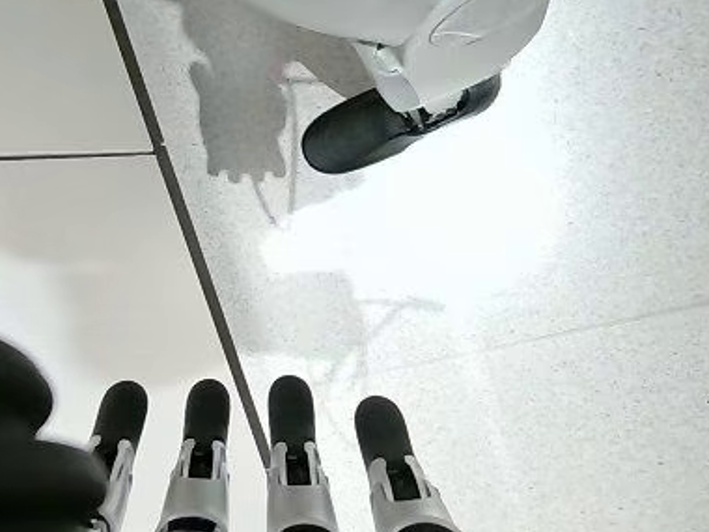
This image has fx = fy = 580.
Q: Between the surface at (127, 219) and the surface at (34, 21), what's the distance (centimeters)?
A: 15.0 centimeters
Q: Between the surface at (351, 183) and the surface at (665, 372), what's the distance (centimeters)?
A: 36.4 centimeters
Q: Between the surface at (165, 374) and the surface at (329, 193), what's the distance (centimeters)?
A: 28.2 centimeters
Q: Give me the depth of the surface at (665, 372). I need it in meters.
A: 0.684 meters
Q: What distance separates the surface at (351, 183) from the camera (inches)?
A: 24.8 inches
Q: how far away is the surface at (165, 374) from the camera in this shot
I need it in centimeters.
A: 43.2 centimeters
